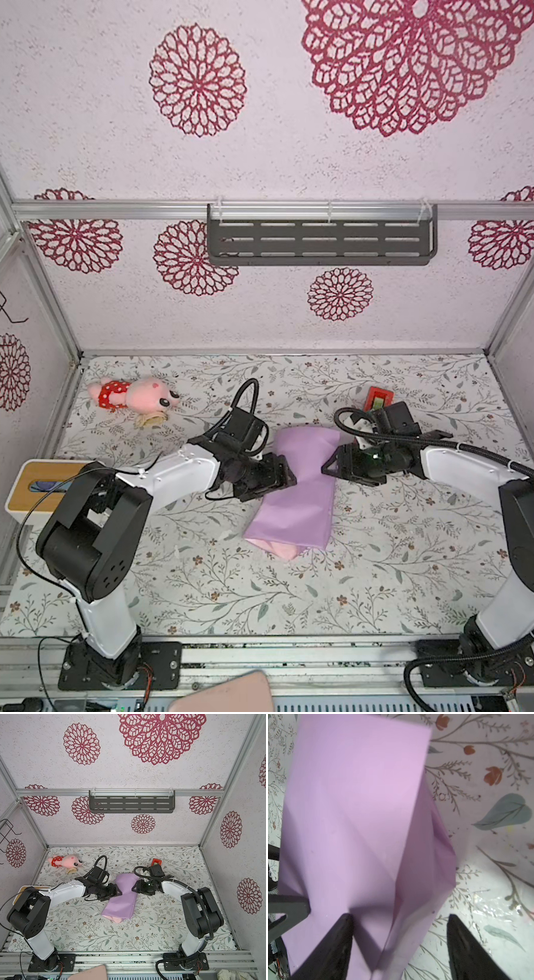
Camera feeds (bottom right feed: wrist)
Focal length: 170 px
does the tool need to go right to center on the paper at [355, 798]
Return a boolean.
False
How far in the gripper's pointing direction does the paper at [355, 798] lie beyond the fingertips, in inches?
0.3
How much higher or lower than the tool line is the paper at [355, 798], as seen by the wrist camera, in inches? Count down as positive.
-2.6
